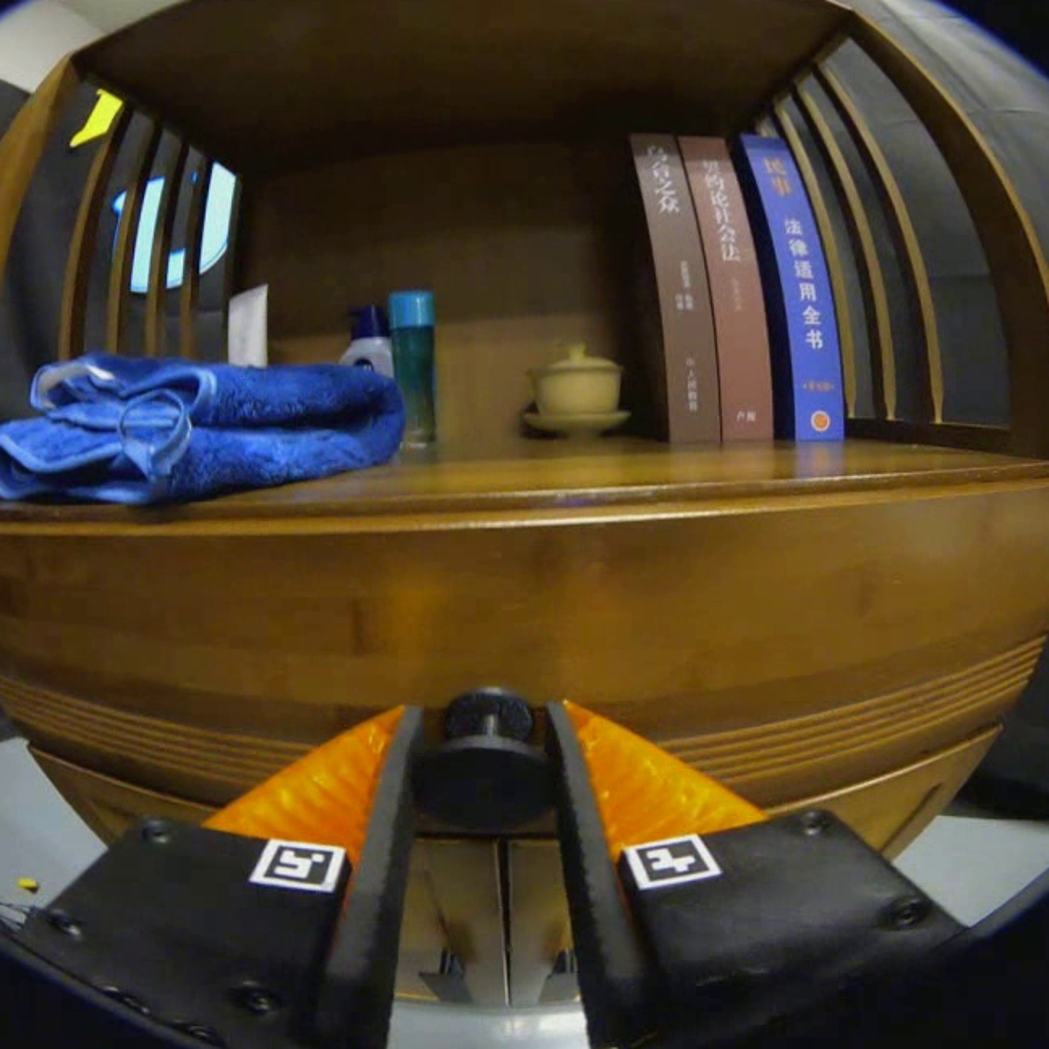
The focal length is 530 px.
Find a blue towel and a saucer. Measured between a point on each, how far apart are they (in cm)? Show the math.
Blue towel: at (227, 445), depth: about 16.9 cm
Saucer: at (573, 426), depth: about 39.7 cm
Difference across the image: about 16.2 cm
Depth difference = 39.7 - 16.9 = 22.8 cm
Total distance = sqrt(difference across the image^2 + depth difference^2) = sqrt(16.2^2 + 22.8^2) = 28.0 cm
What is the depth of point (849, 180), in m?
0.241
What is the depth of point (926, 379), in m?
0.227
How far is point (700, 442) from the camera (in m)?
0.307
